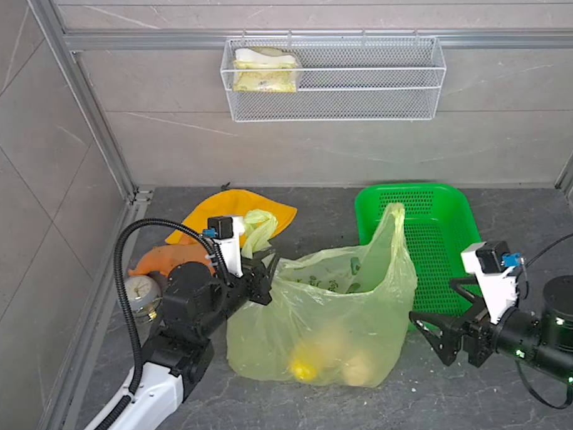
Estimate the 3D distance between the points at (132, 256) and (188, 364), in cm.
62.8
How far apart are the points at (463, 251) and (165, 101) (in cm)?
80.8
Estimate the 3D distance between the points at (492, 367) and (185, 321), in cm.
63.0
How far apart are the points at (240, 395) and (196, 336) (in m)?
0.323
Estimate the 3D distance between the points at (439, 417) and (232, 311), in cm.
45.8
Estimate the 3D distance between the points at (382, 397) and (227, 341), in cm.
31.9
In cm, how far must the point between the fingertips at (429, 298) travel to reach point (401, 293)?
7.6
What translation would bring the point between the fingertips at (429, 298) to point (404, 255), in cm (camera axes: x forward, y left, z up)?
4.9, 2.6, 5.7
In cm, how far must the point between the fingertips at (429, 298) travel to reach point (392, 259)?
8.3
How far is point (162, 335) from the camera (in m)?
0.624
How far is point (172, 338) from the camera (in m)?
0.620
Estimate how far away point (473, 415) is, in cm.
86.0
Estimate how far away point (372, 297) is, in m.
0.713
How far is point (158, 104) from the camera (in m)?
1.072
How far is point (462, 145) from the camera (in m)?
1.164
